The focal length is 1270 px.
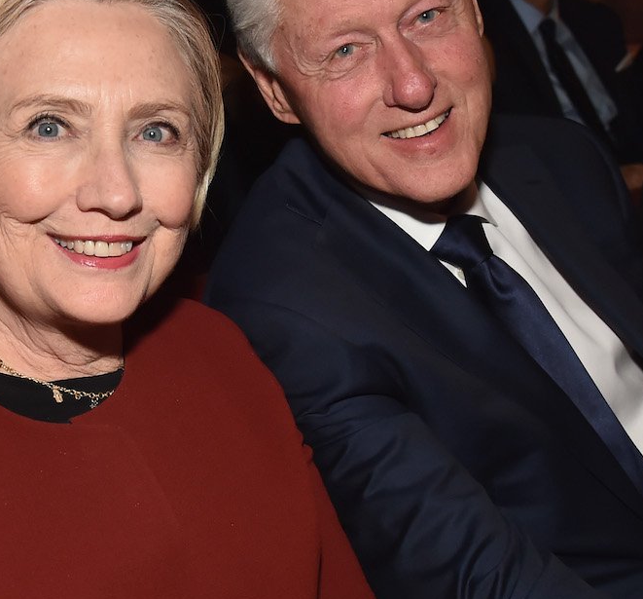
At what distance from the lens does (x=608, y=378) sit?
72.3 inches

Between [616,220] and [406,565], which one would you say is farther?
[616,220]

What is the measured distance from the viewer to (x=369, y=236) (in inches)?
67.7

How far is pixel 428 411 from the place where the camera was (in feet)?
5.29

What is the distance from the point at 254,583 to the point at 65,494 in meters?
0.24

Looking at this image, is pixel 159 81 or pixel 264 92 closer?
pixel 159 81

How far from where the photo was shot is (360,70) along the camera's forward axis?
5.64 ft

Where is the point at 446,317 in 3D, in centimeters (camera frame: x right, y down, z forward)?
(16, 2, 168)

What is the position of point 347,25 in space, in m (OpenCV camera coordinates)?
(0.03, -0.36, 1.69)

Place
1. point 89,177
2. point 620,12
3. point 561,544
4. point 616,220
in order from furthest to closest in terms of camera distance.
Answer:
point 620,12 > point 616,220 > point 561,544 > point 89,177

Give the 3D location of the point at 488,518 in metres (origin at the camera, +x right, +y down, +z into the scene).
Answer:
(0.20, 0.26, 1.51)

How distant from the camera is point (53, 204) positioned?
1313 millimetres

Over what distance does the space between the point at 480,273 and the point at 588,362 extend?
0.77 ft

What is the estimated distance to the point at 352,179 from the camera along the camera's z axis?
179cm

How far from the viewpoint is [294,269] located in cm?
165

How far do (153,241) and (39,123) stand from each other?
0.18 m

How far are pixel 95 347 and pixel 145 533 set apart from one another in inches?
9.6

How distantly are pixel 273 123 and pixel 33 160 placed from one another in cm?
104

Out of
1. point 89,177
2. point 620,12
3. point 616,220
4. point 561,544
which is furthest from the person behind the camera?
point 620,12

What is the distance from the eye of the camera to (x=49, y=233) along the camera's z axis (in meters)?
1.33

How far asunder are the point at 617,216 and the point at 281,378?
28.4 inches

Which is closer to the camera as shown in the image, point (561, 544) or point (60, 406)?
point (60, 406)

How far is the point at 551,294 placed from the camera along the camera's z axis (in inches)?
73.5
